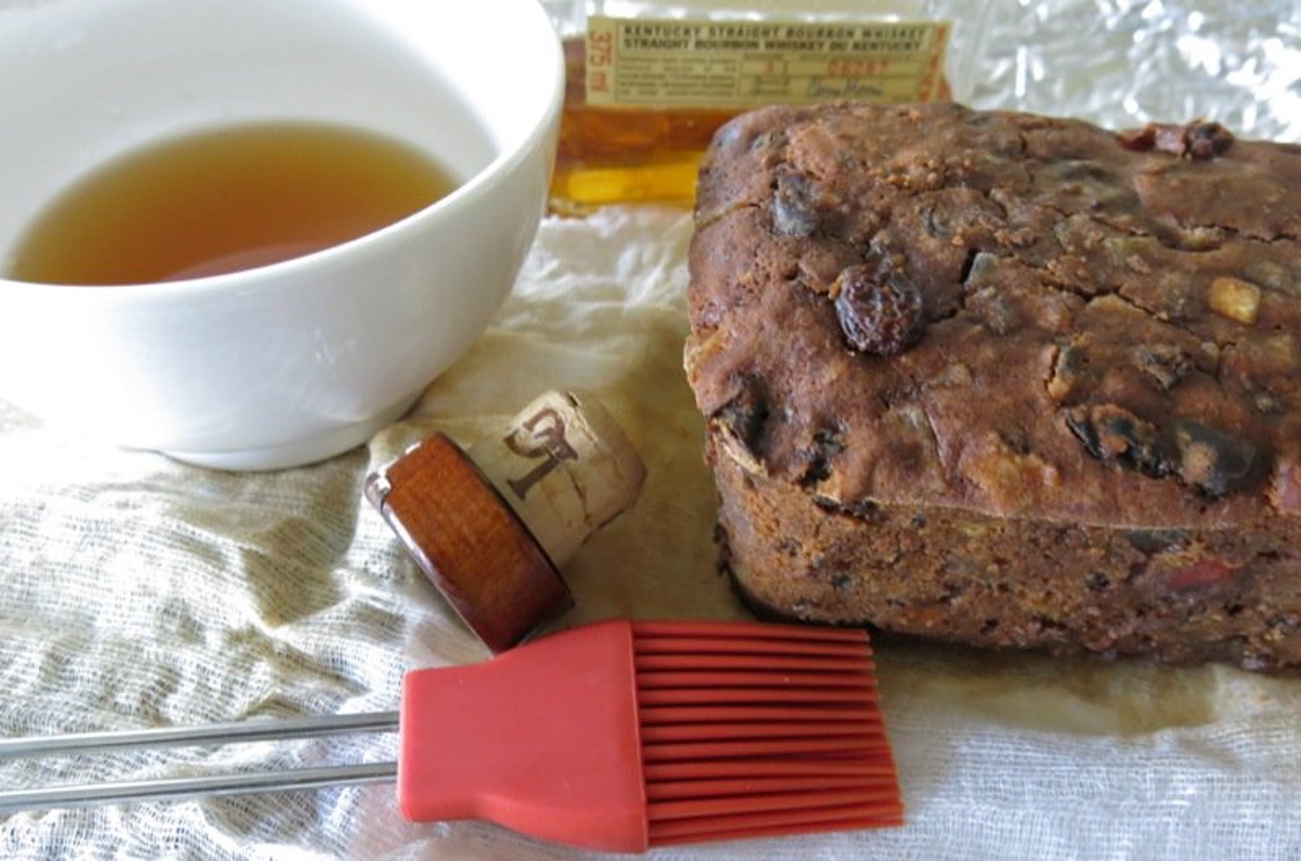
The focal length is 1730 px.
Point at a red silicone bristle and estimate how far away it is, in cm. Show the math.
Position in the image: (760, 733)
Opposite edges: (639, 700), (893, 769)
Size in pixels = √((893 - 639)² + (769 - 700)²) = 263 px
Real size ≈ 3.9 cm
Depth = focal length × real size / size in pixels = 1730 × 3.9 / 263 = 25.7 cm
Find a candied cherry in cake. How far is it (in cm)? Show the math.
Position in the image: (878, 310)
Opposite edges: (844, 269), (909, 345)
Size in pixels = √((909 - 844)² + (345 - 269)²) = 100 px
Real size ≈ 1.4 cm
Depth = focal length × real size / size in pixels = 1730 × 1.4 / 100 = 24.2 cm
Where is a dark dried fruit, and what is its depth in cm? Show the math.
Position in the image: (1179, 139)
Opposite edges: (1118, 137), (1231, 140)
Size in pixels = √((1231 - 1118)² + (140 - 137)²) = 113 px
Real size ≈ 1.9 cm
Depth = focal length × real size / size in pixels = 1730 × 1.9 / 113 = 29.1 cm
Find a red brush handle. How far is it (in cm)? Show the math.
Position in the image: (532, 741)
Opposite edges: (402, 744), (636, 738)
Size in pixels = √((636 - 402)² + (744 - 738)²) = 234 px
Real size ≈ 3.4 cm
Depth = focal length × real size / size in pixels = 1730 × 3.4 / 234 = 25.1 cm
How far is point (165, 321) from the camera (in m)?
0.25
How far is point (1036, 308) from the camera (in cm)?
25.3
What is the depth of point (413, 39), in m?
0.33
